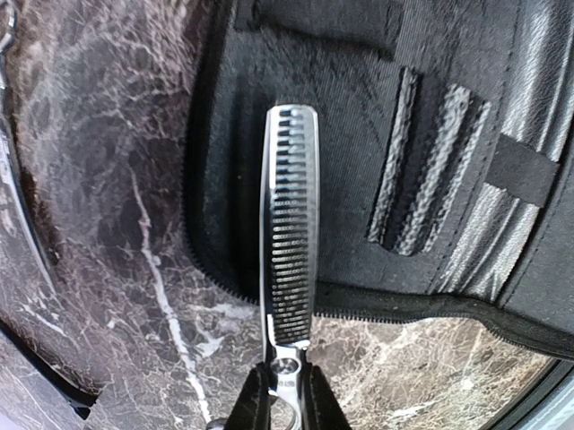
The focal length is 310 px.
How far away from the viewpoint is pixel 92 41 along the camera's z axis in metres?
0.085

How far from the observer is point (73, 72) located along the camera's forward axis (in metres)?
0.090

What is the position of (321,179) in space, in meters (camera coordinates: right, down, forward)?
(0.013, -0.011, 0.092)

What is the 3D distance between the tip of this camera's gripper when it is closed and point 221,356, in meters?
0.057

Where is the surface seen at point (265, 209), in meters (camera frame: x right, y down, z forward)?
(-0.003, -0.001, 0.067)

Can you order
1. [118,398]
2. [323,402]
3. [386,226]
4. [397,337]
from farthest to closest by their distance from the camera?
1. [118,398]
2. [397,337]
3. [386,226]
4. [323,402]

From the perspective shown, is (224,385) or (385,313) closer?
(385,313)

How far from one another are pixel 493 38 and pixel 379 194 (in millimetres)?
63

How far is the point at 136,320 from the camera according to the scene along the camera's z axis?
5.35 inches

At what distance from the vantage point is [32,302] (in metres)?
0.146

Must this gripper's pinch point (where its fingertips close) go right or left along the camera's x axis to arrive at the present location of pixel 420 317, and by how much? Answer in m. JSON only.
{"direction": "right", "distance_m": 0.051}

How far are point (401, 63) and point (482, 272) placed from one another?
80mm

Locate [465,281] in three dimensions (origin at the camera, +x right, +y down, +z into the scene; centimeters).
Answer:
(7.1, 2.5, 10.1)

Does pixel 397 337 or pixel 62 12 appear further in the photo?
pixel 397 337

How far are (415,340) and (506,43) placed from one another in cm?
12.5

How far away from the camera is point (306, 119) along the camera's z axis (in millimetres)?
62

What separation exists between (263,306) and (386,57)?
2.94 inches

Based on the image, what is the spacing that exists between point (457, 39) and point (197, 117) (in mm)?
84

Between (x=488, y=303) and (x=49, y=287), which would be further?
(x=49, y=287)

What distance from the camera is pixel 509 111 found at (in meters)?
0.074

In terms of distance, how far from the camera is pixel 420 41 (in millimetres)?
71

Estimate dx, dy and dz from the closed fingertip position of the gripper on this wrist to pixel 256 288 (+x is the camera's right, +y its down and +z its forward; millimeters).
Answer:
(-11, -27, 17)

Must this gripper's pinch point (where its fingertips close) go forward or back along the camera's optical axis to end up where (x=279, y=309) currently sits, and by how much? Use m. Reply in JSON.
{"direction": "back", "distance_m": 0.019}

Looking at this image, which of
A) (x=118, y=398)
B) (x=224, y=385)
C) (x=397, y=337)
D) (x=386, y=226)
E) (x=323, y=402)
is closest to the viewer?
(x=323, y=402)

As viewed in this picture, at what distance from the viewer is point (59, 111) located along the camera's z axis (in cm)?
9.7

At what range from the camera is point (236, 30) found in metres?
0.081

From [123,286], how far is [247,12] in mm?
123
